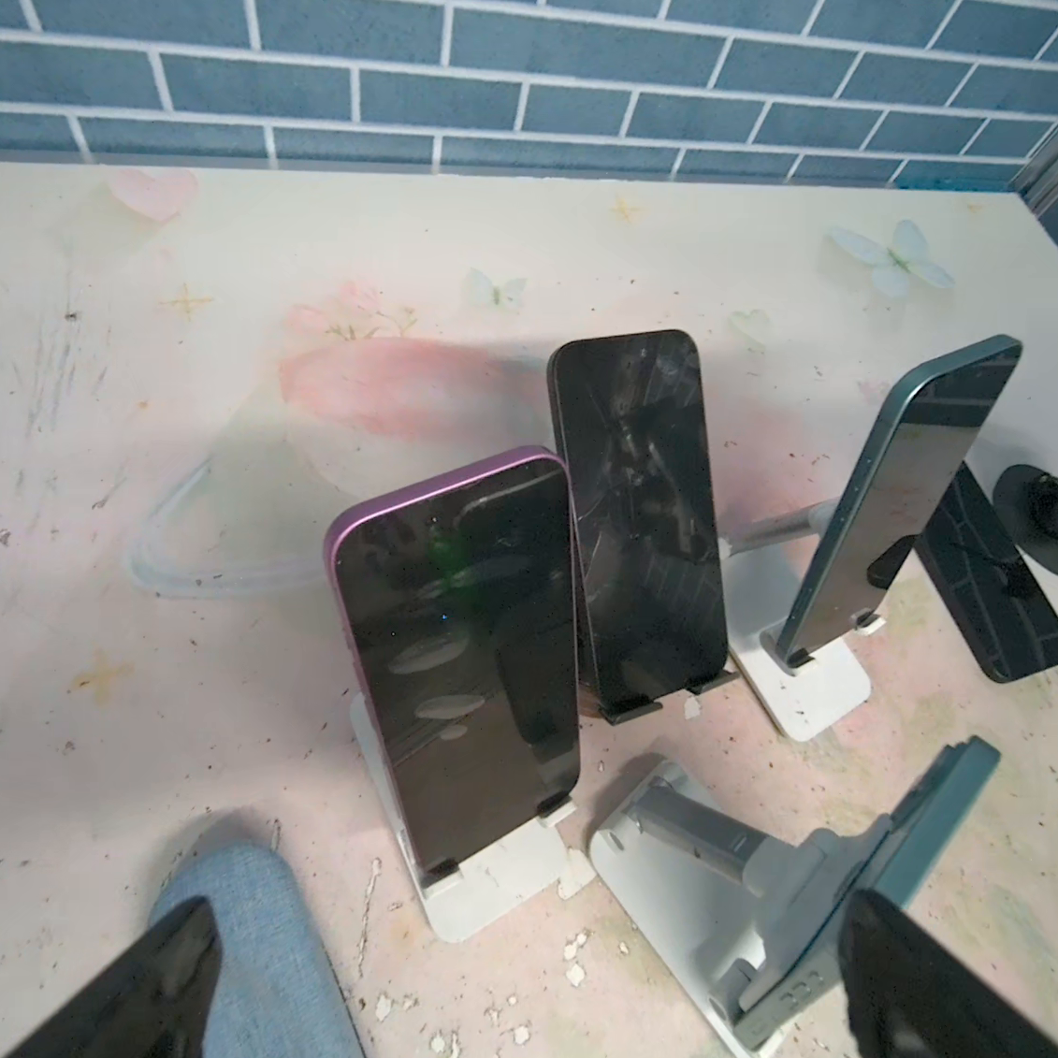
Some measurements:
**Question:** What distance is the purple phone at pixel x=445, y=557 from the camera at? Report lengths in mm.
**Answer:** It's about 172 mm away.

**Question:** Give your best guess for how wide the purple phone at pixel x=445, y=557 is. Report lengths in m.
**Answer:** Something like 0.070 m.

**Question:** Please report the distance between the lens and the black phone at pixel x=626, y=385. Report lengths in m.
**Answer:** 0.265 m, roughly.

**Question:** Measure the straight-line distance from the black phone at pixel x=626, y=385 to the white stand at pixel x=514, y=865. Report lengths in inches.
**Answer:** roughly 8.0 in

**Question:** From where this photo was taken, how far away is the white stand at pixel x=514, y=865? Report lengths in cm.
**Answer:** I'd estimate 28.5 cm.

